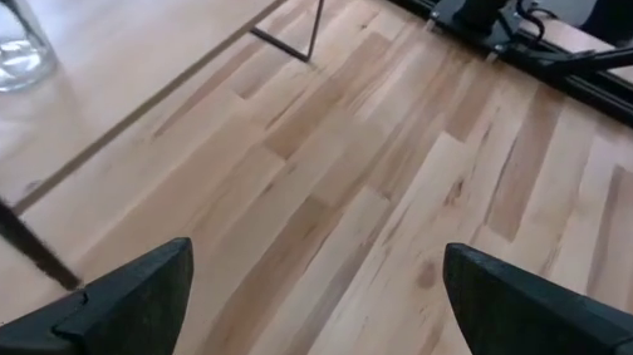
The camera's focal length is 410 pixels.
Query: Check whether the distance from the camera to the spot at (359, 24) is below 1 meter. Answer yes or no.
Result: yes
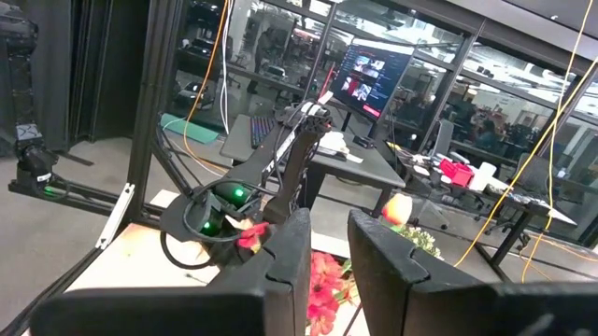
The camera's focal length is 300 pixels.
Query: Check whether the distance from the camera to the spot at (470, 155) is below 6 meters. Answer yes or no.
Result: yes
